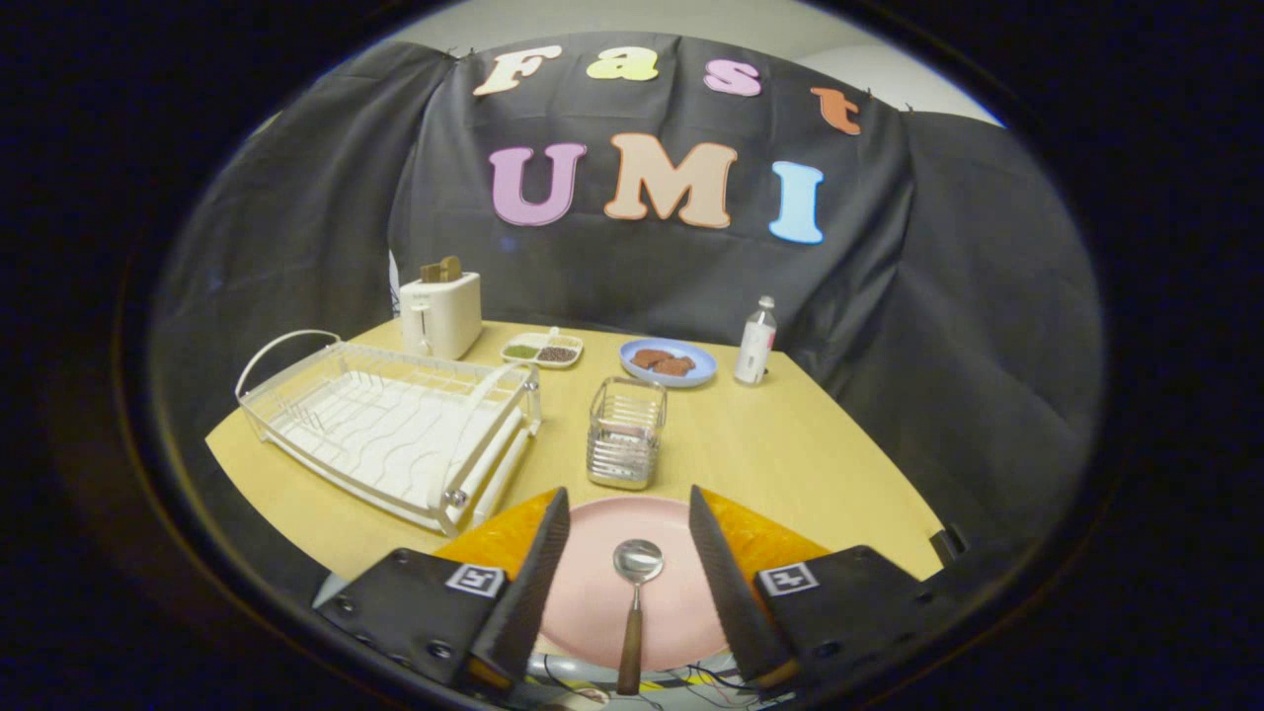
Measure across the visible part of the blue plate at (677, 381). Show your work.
Real size ≈ 21.1 cm
Edge pixels: (619, 354), (716, 371)
Size in pixels = √((716 − 619)² + (371 − 354)²) = 98 px
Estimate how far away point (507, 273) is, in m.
0.91
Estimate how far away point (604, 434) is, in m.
0.33
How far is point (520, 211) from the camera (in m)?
0.82
